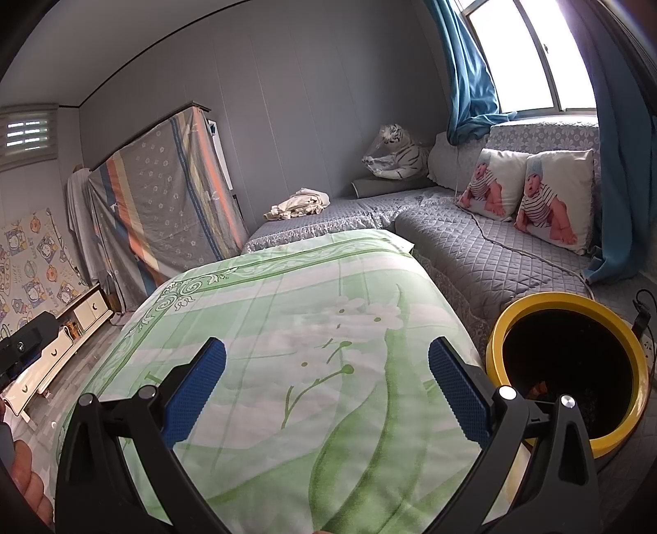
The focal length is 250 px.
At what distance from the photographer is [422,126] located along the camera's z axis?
2.089 m

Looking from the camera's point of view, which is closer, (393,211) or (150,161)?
(393,211)

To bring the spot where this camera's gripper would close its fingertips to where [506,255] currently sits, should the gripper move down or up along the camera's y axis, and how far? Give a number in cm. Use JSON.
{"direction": "up", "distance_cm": 7.1}

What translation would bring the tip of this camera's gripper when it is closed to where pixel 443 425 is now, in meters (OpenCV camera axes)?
(0.096, 0.098, 0.038)

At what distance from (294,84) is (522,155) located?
2.054 meters

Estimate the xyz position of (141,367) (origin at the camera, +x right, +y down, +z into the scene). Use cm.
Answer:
(-33.6, 18.0, 33.4)

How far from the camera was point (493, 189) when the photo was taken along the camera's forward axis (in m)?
0.970

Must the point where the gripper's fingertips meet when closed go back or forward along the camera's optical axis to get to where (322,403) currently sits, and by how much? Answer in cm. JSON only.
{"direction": "forward", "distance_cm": 9.7}

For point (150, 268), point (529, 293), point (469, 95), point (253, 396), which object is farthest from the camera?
point (150, 268)

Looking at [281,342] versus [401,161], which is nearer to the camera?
[281,342]

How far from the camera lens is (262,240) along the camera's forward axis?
1.510m

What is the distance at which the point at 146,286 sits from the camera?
205.9 cm

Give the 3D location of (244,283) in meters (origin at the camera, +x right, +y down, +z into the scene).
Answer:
(-0.198, 0.038, 0.572)

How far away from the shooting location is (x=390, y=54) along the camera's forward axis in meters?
1.805

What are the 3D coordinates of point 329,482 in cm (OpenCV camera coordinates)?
(0.1, 16.9, 14.3)

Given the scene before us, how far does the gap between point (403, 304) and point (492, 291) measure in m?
0.363

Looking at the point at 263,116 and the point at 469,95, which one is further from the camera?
the point at 263,116

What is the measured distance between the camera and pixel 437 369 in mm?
96

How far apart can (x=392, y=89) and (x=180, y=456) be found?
108.02 inches

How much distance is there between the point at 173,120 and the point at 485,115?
237.4 cm

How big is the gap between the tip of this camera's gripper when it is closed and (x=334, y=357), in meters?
0.171

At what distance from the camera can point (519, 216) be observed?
822mm

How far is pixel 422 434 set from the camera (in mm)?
165

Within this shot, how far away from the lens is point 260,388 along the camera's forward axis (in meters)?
0.263

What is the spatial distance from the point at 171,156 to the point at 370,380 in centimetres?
222.1

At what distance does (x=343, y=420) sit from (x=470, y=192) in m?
1.301

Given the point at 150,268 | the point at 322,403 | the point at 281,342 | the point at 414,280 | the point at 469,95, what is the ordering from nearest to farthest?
the point at 322,403
the point at 281,342
the point at 414,280
the point at 469,95
the point at 150,268
